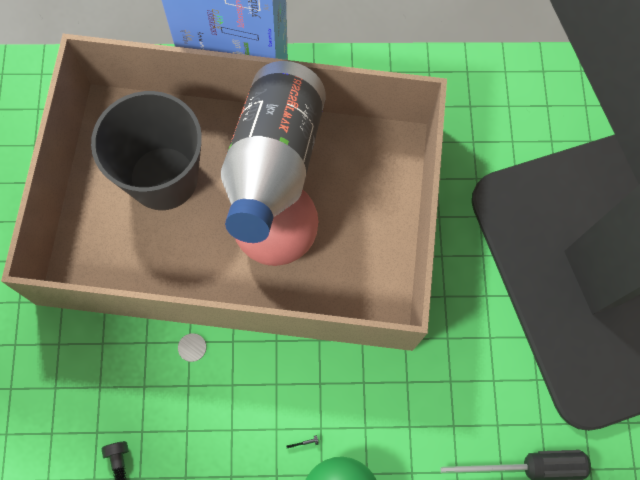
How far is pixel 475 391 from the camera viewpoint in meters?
0.605

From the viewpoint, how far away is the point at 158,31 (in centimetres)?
160.0

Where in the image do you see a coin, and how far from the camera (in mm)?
[192, 347], 608 mm

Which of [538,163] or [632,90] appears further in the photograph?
[538,163]

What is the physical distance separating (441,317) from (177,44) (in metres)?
0.303

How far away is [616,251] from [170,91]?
0.382 metres

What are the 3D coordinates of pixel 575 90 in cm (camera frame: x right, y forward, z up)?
(22.5, 68.6, 13.1)

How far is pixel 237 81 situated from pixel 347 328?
0.740 feet

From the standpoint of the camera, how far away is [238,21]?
1.867 ft

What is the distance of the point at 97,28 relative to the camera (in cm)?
159.9

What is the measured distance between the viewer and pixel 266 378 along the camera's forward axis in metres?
0.604

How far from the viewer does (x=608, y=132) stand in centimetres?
67.4

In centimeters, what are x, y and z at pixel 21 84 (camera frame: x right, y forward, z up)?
(-25.8, 67.5, 13.4)

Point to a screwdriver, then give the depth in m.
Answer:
(541,466), 0.570 m

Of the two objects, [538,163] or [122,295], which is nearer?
[122,295]

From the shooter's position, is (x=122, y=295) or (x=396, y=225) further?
(x=396, y=225)

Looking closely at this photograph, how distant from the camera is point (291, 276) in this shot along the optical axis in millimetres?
626

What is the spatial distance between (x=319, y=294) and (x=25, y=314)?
0.232m

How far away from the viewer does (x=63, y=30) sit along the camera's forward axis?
1.595m
